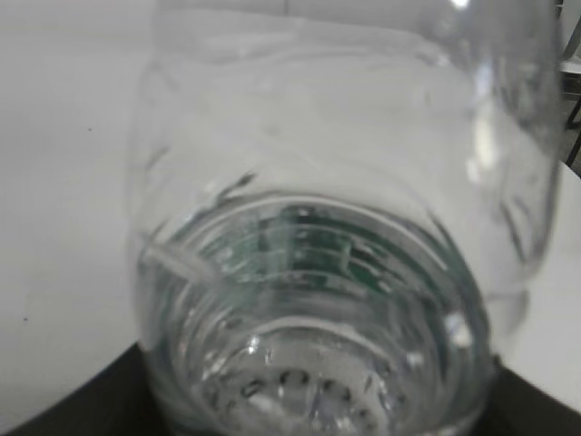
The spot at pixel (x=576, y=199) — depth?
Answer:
~0.240 meters
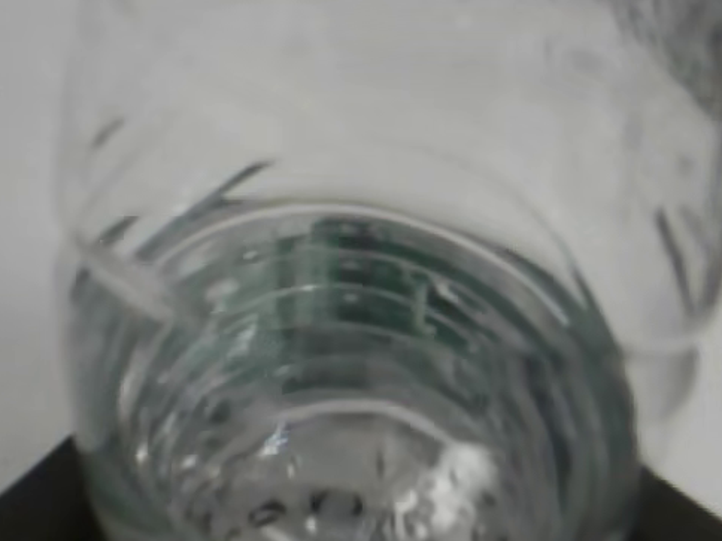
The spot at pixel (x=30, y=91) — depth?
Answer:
~0.242 meters
